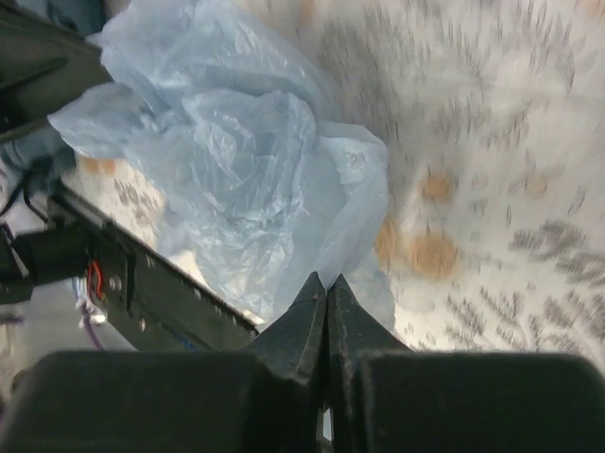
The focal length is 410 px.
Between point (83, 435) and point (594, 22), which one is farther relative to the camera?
point (594, 22)

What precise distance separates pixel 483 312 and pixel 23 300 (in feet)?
1.461

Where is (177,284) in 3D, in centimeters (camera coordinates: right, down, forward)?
(-11.5, 5.4, 38.5)

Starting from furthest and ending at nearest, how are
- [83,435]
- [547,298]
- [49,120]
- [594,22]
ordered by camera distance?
1. [49,120]
2. [547,298]
3. [594,22]
4. [83,435]

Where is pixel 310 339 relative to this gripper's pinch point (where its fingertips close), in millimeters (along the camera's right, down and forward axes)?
(-8, 4, -64)

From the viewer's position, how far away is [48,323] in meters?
0.645

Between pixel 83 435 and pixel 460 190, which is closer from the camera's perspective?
pixel 83 435

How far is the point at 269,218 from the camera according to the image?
0.566 feet

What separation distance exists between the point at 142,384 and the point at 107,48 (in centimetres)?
22.3

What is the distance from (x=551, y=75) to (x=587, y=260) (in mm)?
82

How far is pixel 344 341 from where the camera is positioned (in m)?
0.083

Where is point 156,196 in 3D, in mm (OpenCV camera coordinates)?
(-134, -27, 386)

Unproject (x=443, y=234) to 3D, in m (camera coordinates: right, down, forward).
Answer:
(0.075, 0.004, 0.213)

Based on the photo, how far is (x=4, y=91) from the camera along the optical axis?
0.223m

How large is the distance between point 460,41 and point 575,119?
0.210 feet

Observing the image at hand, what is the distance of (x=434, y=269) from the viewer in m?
0.219

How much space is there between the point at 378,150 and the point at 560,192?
0.088 metres

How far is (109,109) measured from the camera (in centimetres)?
21.5

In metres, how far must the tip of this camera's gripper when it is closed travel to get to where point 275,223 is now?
0.037

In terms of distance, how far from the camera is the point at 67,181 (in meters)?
0.512

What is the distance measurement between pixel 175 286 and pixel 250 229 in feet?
0.784

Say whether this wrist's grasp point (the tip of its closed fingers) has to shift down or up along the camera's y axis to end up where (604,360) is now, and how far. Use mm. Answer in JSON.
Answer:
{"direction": "down", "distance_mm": 40}

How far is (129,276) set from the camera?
435 mm

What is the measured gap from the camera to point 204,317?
0.368 meters

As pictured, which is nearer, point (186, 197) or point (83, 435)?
point (83, 435)

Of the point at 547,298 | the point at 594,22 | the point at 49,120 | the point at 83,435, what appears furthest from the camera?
the point at 49,120

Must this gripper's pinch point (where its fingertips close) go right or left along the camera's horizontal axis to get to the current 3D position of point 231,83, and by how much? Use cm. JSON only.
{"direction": "left", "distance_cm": 4.2}
